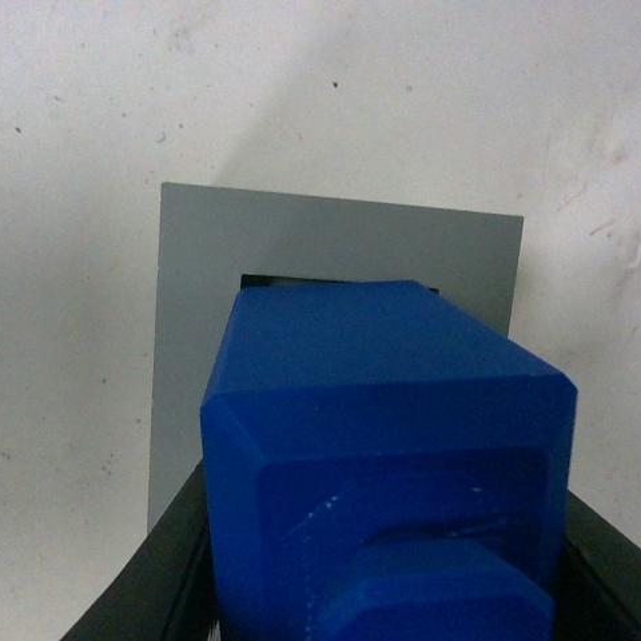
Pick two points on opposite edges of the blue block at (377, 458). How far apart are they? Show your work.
Real size ≈ 4.5 cm
Opposite edges: (206, 467), (569, 449)
Size in the image = √((569 - 206)² + (467 - 449)²) = 363 px
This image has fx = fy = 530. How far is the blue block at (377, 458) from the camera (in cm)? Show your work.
Distance from the camera = focal length · real size / size in the image = 530 · 4.5 / 363 = 6.6 cm
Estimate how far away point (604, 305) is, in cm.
22.5
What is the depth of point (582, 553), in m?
0.069
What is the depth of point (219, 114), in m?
0.205
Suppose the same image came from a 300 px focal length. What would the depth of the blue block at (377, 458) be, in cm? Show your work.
Distance from the camera = focal length · real size / size in the image = 300 · 4.5 / 363 = 3.7 cm
